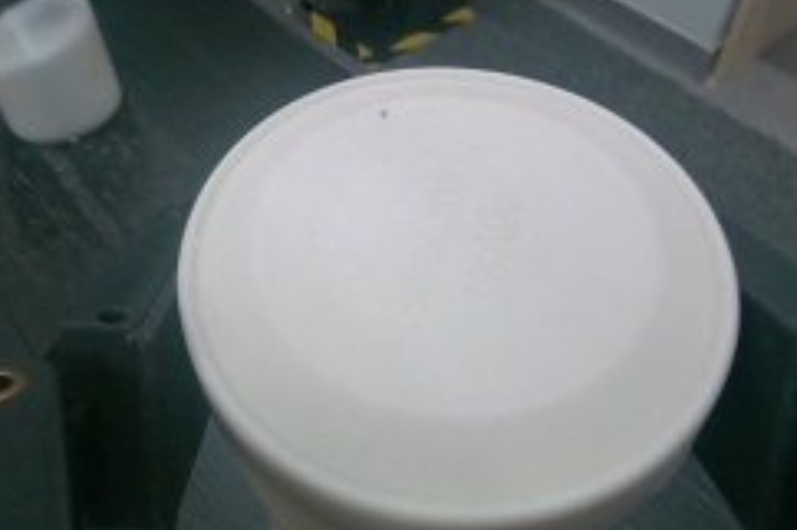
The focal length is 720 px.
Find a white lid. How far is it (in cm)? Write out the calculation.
Location: (456, 281)
Opposite edges: (179, 296), (736, 296)
Span in the image = 736 - 179 = 557 px
Actual span ≈ 5.9 cm
Depth = focal length · actual span / span in the image = 720 · 5.9 / 557 = 7.6 cm
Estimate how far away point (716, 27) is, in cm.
160.8
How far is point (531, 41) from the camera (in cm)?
177.3
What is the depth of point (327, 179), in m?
0.09
